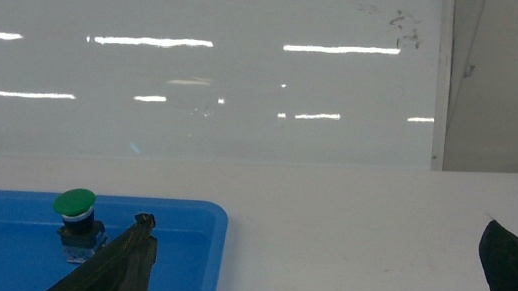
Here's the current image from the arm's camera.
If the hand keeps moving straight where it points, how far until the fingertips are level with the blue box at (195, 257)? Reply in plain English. Moving straight along its axis, the tool tip reaches the level of the blue box at (195, 257) after 0.241 m.
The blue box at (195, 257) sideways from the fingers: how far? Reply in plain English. The lateral offset of the blue box at (195, 257) from the gripper fingertips is 0.107 m to the left.
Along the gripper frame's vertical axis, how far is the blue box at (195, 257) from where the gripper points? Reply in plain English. In the tool frame, the up-or-down offset from the tool line to the blue box at (195, 257) is 0.258 m down.
